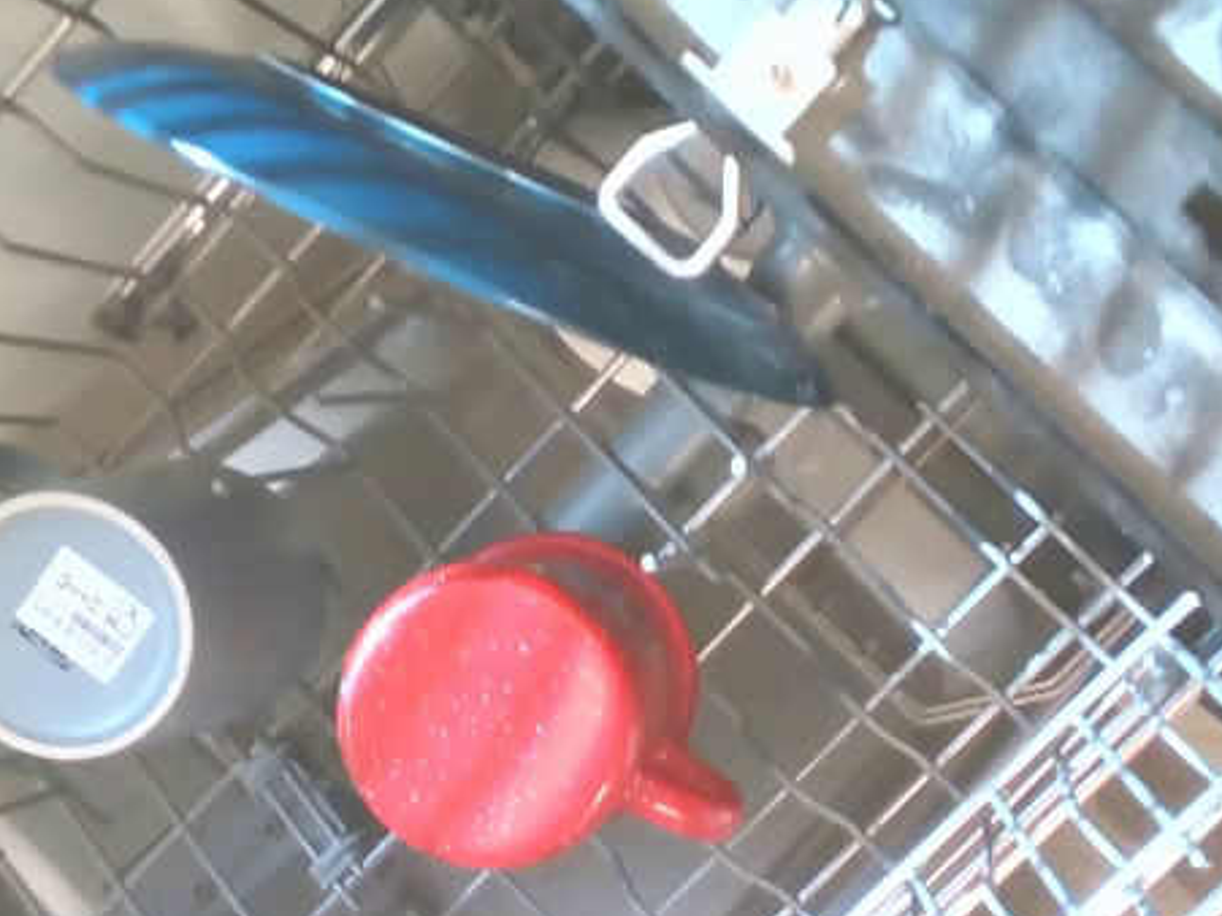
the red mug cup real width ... 10 cm
